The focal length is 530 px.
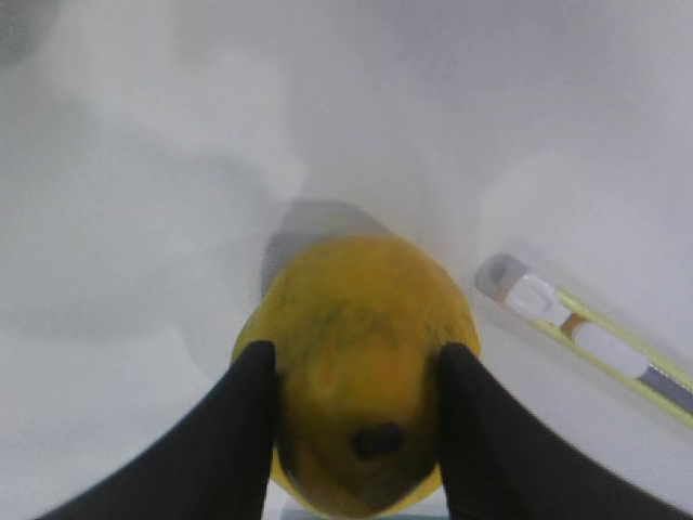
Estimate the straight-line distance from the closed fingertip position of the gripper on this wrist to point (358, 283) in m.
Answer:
0.02

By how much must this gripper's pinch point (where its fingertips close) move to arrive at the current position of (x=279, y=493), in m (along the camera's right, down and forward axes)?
(-0.026, 0.057, 0.068)

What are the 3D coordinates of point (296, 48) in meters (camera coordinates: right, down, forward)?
(-0.015, -0.055, 0.152)

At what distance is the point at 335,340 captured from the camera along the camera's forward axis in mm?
104

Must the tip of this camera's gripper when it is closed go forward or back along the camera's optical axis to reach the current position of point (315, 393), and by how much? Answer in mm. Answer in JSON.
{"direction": "back", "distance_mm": 23}

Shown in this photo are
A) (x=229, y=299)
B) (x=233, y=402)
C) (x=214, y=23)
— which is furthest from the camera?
(x=229, y=299)

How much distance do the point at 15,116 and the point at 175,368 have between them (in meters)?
0.09

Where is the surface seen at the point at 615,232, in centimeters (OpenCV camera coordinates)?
(8.4, -0.3, 16.8)

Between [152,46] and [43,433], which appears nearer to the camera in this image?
[152,46]

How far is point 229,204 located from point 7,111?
0.07m

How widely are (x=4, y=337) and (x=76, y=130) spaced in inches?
2.83

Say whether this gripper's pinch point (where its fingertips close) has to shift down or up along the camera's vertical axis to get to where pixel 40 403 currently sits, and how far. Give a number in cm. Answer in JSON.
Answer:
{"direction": "down", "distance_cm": 2.2}

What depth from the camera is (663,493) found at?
19.3 centimetres

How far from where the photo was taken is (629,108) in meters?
0.16

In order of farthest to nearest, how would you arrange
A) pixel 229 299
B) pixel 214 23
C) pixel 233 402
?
pixel 229 299
pixel 214 23
pixel 233 402

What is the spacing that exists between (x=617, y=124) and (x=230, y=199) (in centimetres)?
11.8

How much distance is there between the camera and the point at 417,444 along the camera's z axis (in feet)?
0.32

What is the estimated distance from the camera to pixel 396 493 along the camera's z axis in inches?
3.79

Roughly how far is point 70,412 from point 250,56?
13.0cm

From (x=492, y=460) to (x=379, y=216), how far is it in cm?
9.6

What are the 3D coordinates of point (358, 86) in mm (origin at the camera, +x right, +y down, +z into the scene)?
(3, -45, 155)

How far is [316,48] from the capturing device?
15.2 cm

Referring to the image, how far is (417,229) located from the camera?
16.6 cm

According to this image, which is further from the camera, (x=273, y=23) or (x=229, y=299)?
(x=229, y=299)

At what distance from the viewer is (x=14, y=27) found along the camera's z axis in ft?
0.49

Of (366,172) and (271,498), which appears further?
(271,498)

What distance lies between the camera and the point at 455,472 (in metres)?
0.10
